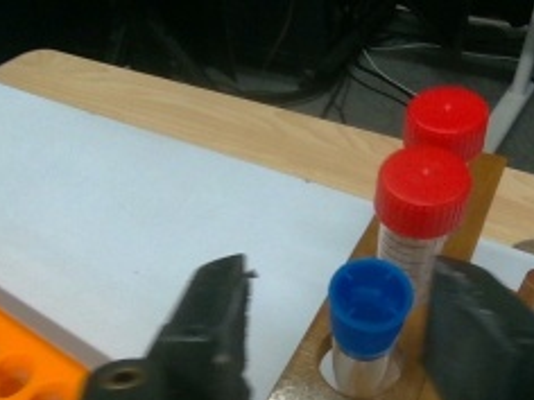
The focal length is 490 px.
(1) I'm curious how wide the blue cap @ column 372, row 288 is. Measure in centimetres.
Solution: 1.5 cm or so.
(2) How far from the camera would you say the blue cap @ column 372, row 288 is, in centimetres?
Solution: 9.7 cm.
